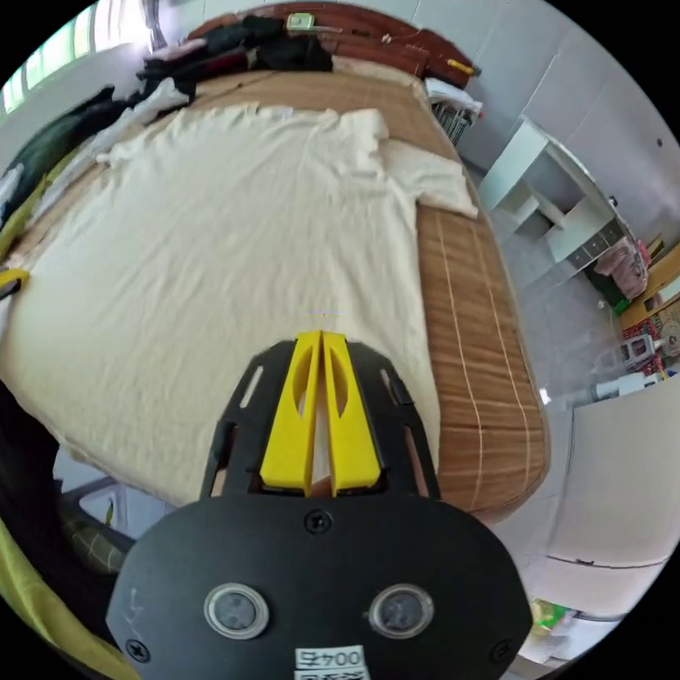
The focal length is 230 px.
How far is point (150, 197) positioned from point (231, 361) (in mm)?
307

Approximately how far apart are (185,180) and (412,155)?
0.436 m

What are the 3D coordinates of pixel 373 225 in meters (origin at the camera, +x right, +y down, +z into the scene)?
(0.044, -0.143, 0.265)

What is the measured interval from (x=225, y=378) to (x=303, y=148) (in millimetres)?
406

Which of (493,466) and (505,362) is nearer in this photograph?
(493,466)

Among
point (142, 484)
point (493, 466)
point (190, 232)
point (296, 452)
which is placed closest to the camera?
point (296, 452)

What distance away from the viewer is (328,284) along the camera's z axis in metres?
0.214

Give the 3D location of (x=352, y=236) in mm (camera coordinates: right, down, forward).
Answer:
(15, -119, 249)

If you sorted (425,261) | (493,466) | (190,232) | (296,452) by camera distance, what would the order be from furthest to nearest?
1. (425,261)
2. (190,232)
3. (493,466)
4. (296,452)

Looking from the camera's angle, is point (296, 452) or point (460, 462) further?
point (460, 462)

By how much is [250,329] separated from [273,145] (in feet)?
1.218

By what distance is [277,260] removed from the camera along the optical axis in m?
0.216

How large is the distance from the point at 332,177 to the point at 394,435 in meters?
0.354

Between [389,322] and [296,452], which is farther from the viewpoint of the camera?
[389,322]

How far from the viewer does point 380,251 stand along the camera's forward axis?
249mm

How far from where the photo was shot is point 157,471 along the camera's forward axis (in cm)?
11.2

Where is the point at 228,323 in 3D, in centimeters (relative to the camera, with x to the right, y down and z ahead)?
(-9.2, -1.4, 17.5)

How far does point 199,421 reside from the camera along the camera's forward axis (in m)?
0.140

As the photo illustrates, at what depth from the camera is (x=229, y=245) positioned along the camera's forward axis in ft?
0.698

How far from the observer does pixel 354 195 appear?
11.17 inches

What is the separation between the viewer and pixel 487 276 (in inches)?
11.17

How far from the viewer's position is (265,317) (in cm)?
18.6

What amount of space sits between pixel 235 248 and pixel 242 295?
6.5 centimetres
